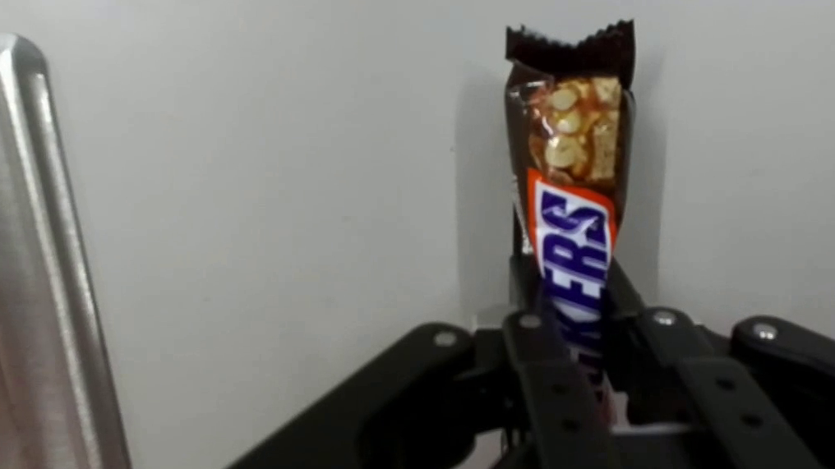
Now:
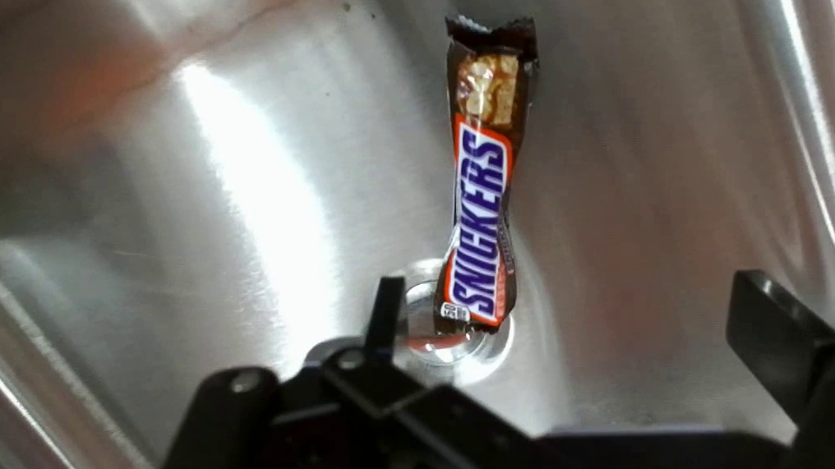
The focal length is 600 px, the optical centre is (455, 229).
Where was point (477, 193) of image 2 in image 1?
moved
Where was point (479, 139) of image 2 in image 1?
moved
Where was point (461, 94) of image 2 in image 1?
moved
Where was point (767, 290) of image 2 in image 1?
on the gripper
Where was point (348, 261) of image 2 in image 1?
out of view
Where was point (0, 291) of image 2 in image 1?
out of view
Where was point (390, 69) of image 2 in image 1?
out of view
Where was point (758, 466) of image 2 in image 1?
on the gripper
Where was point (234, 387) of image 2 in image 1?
on the gripper
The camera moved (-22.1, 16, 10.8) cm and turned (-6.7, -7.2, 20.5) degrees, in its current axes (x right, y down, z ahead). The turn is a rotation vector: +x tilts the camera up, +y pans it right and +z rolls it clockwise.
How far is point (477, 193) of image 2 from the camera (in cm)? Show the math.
Same point in image 1: it moved, so can't triangulate
Depth ≈ 22.8 cm
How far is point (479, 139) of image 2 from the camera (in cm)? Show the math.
Same point in image 1: it moved, so can't triangulate
Depth ≈ 22.1 cm
